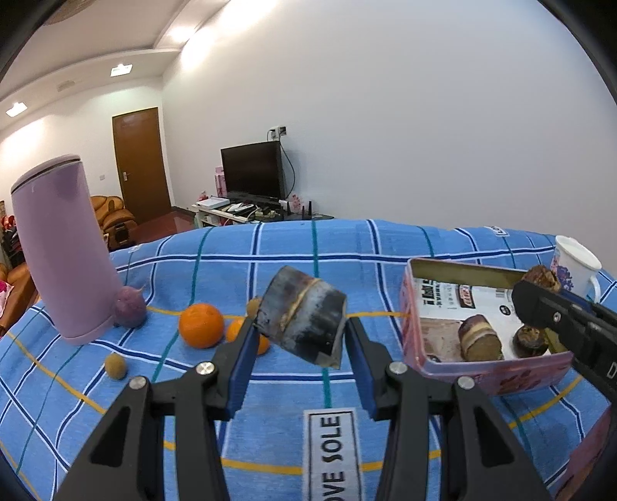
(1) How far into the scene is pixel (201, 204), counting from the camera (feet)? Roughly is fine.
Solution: 7 feet
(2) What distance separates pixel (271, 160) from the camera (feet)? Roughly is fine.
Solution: 5 feet
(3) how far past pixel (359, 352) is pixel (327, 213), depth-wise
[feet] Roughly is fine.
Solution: 5 feet
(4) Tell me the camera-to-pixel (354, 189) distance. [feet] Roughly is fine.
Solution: 5 feet
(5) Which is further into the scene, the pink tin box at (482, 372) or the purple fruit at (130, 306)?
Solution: The purple fruit
